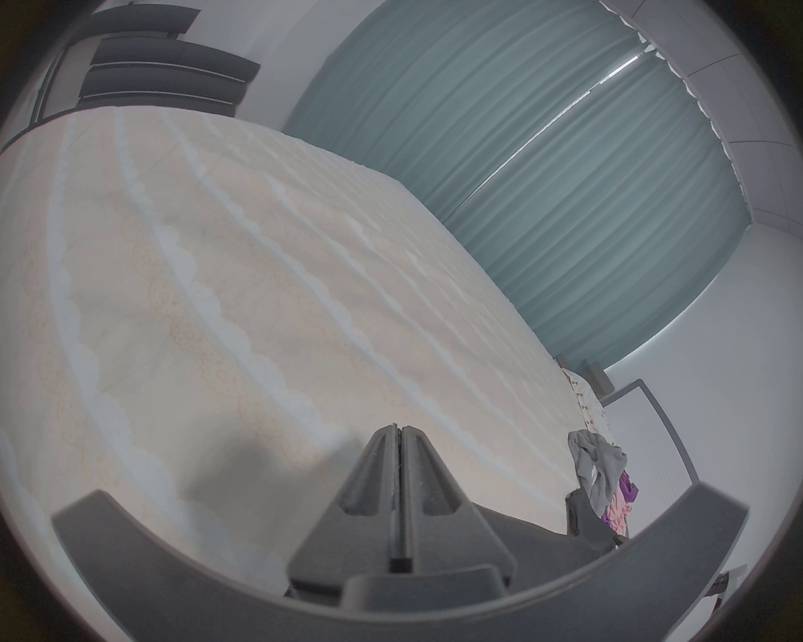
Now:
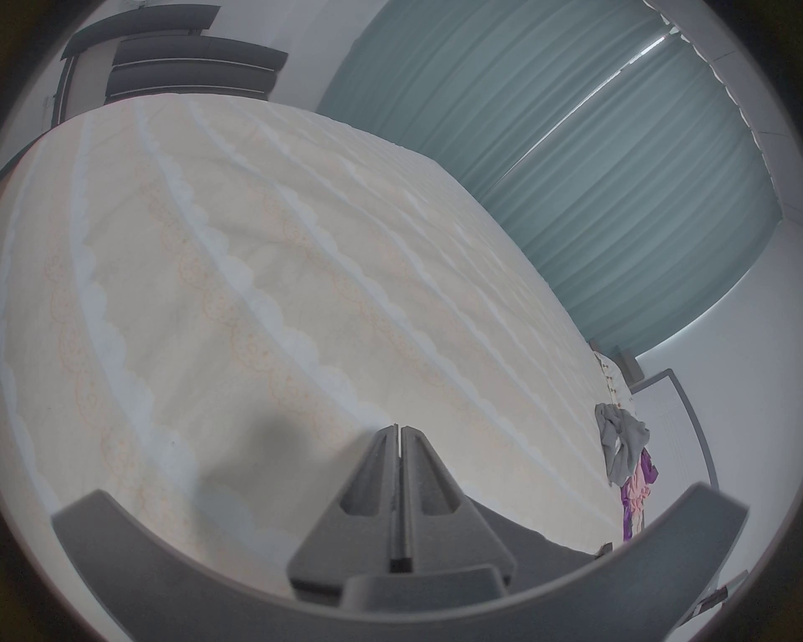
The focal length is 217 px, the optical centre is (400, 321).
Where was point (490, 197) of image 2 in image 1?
[454, 218]
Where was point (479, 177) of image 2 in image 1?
[443, 199]
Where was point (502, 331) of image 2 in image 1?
[461, 386]
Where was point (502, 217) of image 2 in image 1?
[467, 238]
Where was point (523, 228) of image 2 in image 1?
[488, 249]
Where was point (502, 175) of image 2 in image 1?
[467, 196]
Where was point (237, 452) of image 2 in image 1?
moved
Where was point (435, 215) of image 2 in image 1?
[384, 244]
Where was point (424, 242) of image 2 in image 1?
[362, 282]
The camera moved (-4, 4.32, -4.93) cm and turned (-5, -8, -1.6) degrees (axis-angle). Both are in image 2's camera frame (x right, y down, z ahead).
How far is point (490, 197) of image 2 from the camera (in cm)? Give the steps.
Match in image 1: (454, 218)
Lens distortion: too large to triangulate
Depth by eye ≈ 127.7 cm
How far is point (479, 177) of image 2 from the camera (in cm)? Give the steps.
Match in image 1: (443, 199)
Lens distortion: too large to triangulate
Depth by eye ≈ 125.2 cm
